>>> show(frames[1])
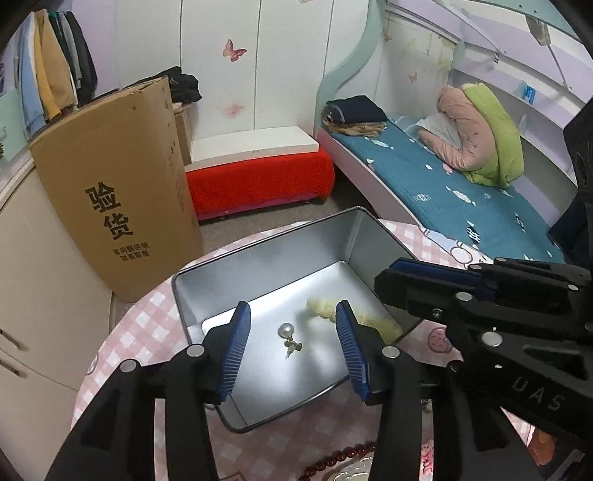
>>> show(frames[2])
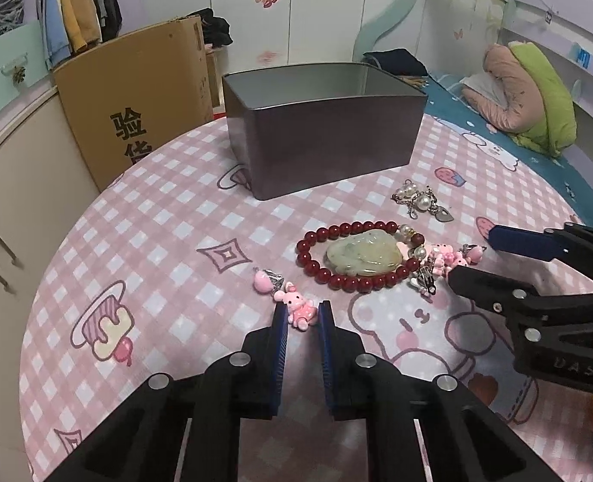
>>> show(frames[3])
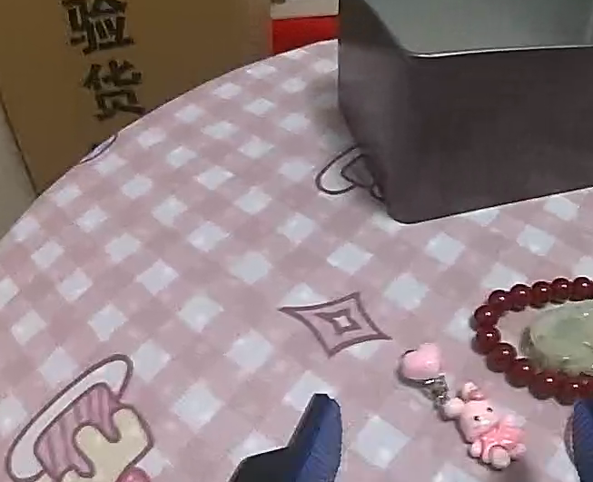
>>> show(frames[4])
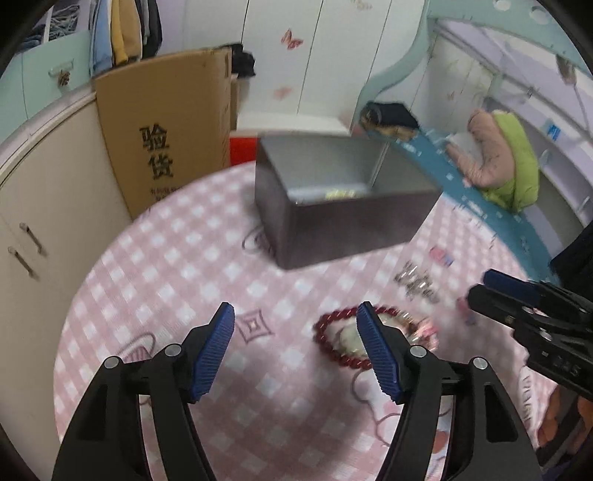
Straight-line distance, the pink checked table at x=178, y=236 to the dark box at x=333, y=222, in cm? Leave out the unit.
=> 13.3
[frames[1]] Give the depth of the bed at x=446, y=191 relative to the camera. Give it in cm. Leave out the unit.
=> 91.4
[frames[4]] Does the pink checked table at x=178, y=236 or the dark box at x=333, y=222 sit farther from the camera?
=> pink checked table
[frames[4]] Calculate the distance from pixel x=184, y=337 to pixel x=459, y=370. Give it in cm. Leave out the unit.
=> 15.5
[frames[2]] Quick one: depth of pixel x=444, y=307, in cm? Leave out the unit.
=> 13.4
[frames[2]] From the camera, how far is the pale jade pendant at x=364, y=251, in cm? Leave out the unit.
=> 14.8
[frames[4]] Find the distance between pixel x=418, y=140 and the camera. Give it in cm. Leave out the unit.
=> 128.4
